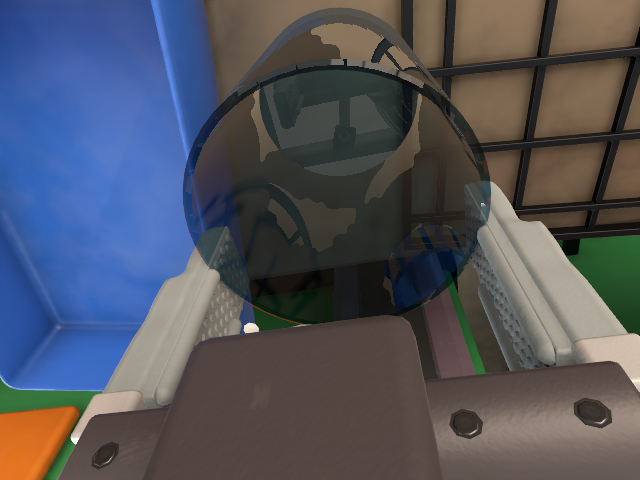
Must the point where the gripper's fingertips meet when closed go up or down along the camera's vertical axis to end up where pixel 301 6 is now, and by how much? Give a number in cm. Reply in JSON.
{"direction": "up", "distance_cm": 16.7}

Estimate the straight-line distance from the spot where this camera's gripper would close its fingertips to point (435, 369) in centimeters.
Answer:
59.8

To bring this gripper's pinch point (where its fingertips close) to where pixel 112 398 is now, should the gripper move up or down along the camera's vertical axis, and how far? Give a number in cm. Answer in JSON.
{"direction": "down", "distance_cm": 3.7}

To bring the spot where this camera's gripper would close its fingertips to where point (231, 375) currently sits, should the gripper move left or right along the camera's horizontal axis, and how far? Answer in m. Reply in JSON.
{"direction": "left", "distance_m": 0.021}

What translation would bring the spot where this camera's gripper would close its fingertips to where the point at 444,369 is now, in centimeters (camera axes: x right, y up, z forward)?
(19.4, -21.4, 52.6)

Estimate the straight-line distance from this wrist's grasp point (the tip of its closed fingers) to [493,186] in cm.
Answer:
5.4

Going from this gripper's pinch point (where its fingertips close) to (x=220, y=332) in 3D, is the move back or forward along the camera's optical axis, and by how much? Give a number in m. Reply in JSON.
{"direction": "back", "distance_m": 0.022}

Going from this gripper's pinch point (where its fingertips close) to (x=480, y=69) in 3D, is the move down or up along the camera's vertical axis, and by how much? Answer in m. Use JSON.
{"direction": "up", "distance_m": 0.125}

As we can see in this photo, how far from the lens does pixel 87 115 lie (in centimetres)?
34.6

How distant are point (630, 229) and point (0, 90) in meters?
0.553

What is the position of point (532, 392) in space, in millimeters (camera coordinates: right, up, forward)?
(33, -24, 65)

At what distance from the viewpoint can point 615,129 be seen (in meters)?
0.333

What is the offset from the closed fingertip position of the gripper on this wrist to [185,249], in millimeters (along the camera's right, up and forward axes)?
(-145, -11, 260)

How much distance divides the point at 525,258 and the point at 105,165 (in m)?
0.366

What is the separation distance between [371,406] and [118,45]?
0.353 meters

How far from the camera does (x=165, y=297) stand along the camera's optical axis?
0.125 meters

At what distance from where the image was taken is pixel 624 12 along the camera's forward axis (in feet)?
0.964

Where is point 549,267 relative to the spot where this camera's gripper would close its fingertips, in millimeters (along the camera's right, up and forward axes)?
(45, -8, -58)

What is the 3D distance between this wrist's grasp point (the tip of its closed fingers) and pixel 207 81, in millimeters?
207

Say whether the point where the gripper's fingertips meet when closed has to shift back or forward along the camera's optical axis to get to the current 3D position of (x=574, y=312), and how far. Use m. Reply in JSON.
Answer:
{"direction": "back", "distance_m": 0.071}
